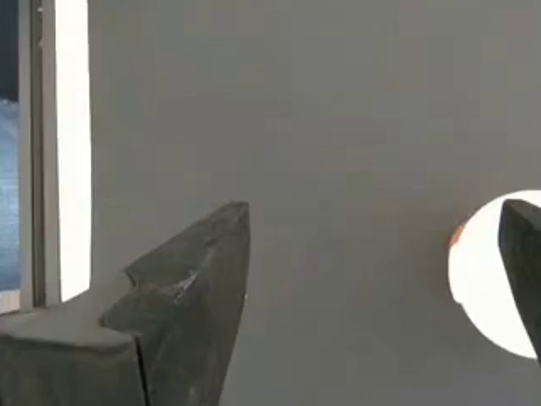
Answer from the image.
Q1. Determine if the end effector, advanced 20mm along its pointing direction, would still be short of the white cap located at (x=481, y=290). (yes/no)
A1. Yes

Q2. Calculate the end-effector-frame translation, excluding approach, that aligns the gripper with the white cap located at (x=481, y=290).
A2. 34mm to the right and 40mm down

